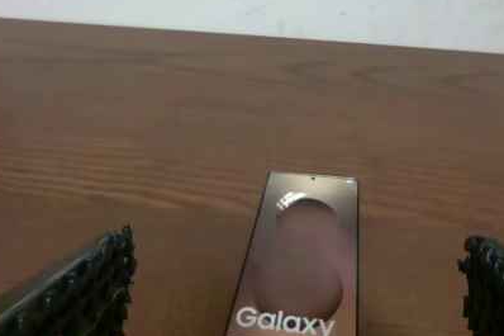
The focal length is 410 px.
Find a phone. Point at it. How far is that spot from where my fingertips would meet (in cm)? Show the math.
Where the fingertips would meet: at (305, 258), depth ≈ 9.5 cm
Phone: at (296, 290), depth ≈ 25.9 cm
Ahead = object depth - fingertip depth = 25.9 - 9.5 = 16.4 cm
Right of the fingertips ≈ -0.7 cm
Down from the fingertips ≈ 7.9 cm
Distance = √(ahead² + right² + down²) = √(16.4² + (-0.7)² + 7.9²) = 18.2 cm
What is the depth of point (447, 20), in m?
0.596
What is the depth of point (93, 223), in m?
0.300
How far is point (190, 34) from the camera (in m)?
0.601
